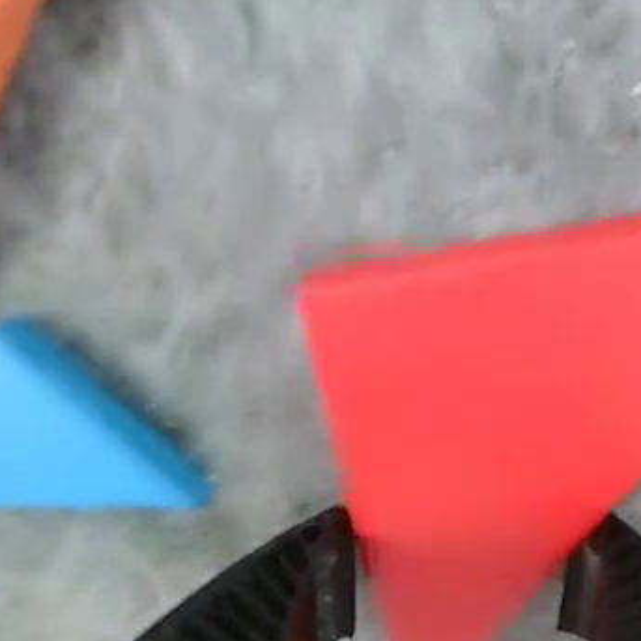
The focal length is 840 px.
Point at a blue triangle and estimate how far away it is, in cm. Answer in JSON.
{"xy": [21, 430], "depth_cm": 10.8}
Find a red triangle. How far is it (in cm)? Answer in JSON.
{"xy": [507, 380], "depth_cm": 10.6}
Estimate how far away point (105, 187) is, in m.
0.103
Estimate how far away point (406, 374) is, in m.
0.106
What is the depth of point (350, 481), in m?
0.115
